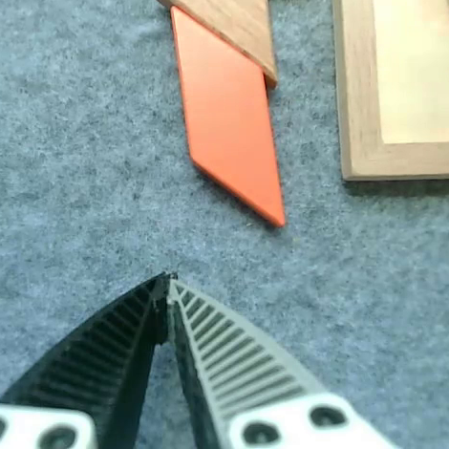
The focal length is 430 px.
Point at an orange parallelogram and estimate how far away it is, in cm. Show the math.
Location: (227, 121)
Edges: (186, 122), (269, 110)
Apparent size = √((269 − 186)² + (122 − 110)²) = 84 px
Physical size ≈ 2.5 cm
Depth = focal length × physical size / apparent size = 430 × 2.5 / 84 = 12.8 cm
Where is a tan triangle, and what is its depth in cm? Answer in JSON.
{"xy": [236, 14], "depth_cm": 13.1}
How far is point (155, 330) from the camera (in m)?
0.116
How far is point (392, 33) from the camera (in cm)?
13.4
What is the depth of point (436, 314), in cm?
13.2
